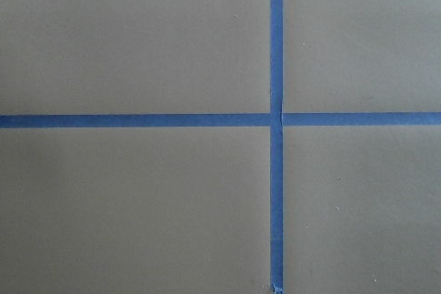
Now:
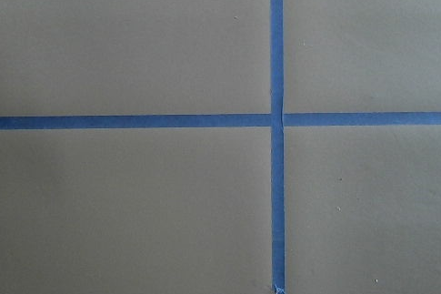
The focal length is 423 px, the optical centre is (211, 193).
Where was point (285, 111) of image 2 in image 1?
[285, 111]
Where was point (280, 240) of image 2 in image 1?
[279, 240]
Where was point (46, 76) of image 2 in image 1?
[46, 74]
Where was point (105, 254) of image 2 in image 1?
[103, 253]
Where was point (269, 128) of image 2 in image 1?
[268, 128]
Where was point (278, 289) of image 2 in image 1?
[277, 289]
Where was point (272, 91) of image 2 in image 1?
[271, 90]
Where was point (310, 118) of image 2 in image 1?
[309, 118]
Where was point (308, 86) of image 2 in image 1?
[308, 85]
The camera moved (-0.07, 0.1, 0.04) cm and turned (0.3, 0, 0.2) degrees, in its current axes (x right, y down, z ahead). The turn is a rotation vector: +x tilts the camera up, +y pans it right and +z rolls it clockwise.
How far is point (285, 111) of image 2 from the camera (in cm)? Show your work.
Match in image 1: (285, 111)
Lens distortion: small
Without the rotation = (285, 111) rotated by (-0.3, 0, -0.2) degrees = (285, 113)
Shift in y = 113 - 111 = 2 px, too small to triangulate
Depth by eye: about 32.7 cm
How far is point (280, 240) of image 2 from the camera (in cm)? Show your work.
Match in image 1: (279, 240)
Lens distortion: small
Without the rotation = (279, 240) rotated by (-0.3, 0, -0.2) degrees = (279, 242)
Shift in y = 242 - 240 = 2 px, too small to triangulate
Depth by eye: about 32.9 cm
